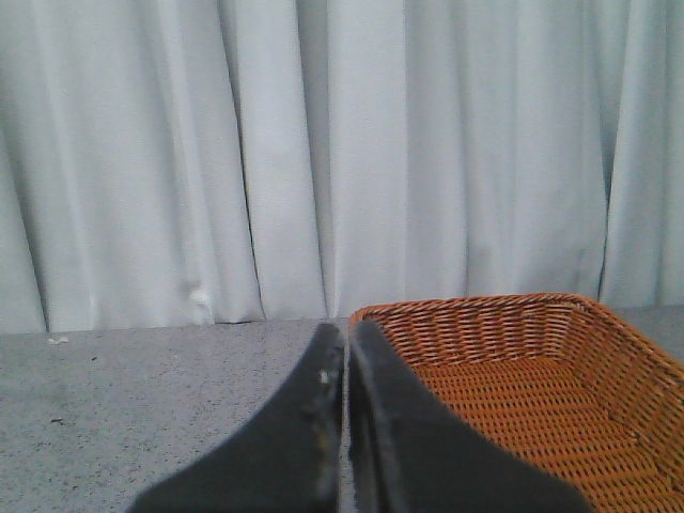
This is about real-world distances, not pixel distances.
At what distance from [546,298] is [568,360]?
62mm

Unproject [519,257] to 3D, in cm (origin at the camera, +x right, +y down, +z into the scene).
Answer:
(21.9, 2.7, 65.4)

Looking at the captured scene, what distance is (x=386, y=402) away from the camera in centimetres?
7.8

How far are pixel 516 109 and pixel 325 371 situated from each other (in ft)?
1.936

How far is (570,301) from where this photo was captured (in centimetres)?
52.7

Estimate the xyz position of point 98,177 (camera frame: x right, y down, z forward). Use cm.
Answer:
(-29.7, -6.9, 64.5)

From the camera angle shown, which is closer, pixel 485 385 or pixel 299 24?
pixel 485 385

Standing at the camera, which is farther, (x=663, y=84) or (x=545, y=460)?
(x=663, y=84)

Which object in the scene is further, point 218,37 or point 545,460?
point 218,37

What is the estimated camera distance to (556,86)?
1.948 feet

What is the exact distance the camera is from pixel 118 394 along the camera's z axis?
532mm

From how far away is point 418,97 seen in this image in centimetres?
61.4

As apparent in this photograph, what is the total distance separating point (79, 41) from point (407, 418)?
65.8cm

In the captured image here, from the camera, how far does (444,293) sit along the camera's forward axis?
685 mm

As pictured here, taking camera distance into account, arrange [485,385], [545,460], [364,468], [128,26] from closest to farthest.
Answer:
[364,468], [545,460], [485,385], [128,26]

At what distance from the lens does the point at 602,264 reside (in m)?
0.663

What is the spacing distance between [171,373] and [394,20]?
0.454 meters

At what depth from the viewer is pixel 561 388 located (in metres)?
0.470

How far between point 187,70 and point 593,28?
0.463m

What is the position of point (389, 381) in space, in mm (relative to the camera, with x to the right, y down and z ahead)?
(8, 23, 85)

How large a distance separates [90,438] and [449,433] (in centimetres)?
48.3

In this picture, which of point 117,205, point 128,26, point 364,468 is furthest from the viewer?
point 117,205

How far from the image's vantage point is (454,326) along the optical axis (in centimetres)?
53.2
